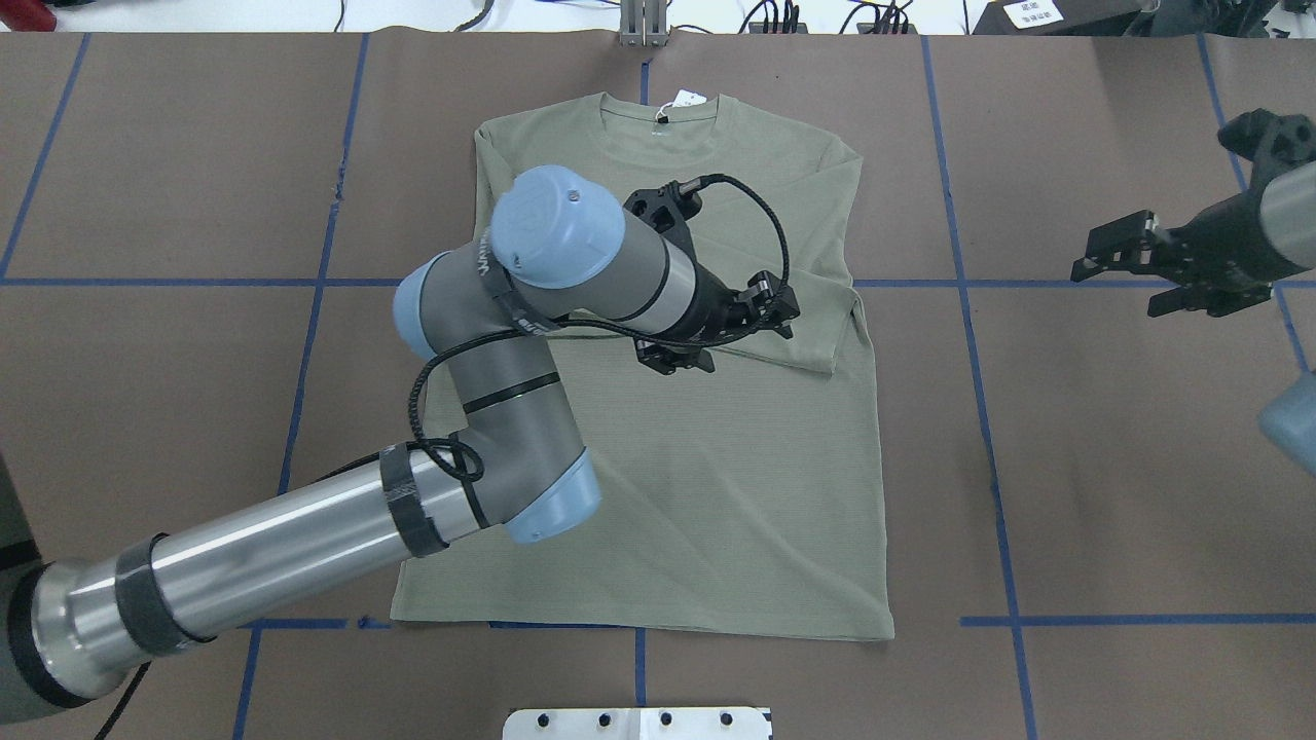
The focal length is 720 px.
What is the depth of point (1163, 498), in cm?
81.1
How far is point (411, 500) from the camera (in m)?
0.49
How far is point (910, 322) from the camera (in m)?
0.89
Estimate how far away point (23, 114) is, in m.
0.98
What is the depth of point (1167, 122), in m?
0.99
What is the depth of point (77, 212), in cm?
92.9
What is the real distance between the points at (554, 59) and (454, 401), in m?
0.52
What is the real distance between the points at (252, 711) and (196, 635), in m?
0.32
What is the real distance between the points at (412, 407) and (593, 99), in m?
0.49
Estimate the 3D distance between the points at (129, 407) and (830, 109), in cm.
95.4
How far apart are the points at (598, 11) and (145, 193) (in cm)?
72.7
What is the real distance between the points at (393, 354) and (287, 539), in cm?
41.4
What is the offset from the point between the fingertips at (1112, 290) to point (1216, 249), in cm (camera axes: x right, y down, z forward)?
-0.3, -1.8, -13.6
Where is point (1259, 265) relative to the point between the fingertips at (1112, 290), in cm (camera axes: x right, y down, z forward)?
1.3, -0.2, -15.8
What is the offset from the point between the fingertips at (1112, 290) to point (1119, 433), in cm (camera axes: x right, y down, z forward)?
8.7, 15.2, 12.7
